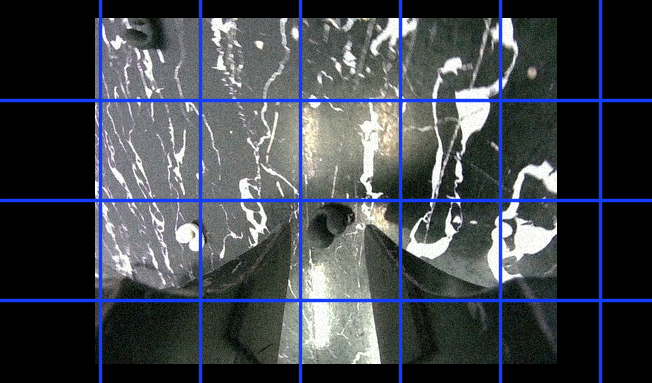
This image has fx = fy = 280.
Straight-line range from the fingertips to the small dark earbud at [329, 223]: 18 millimeters.
